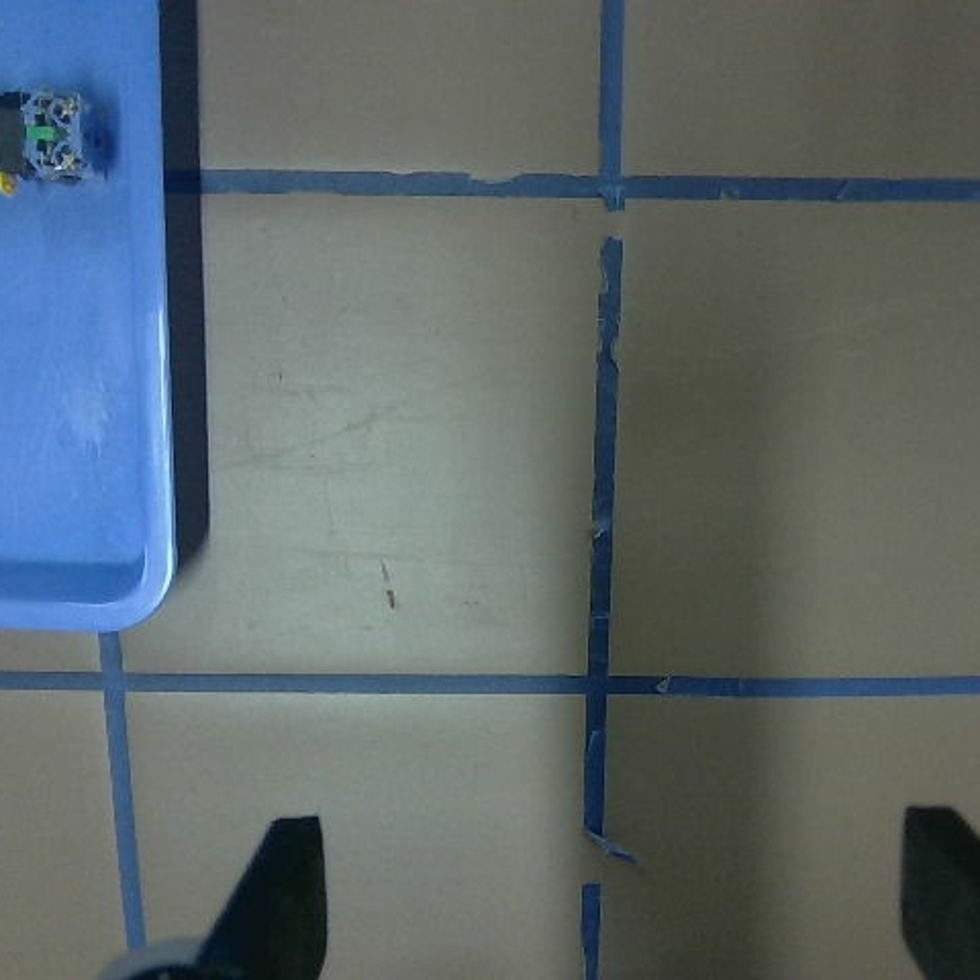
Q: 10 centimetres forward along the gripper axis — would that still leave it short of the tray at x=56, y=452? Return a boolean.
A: true
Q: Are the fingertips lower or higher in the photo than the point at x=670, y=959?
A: The fingertips are higher in the photo.
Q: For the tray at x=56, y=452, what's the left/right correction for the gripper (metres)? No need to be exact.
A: Probably 0.24 metres to the left.
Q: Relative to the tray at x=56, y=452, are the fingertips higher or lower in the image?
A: In the image, the fingertips appear lower than the tray at x=56, y=452.
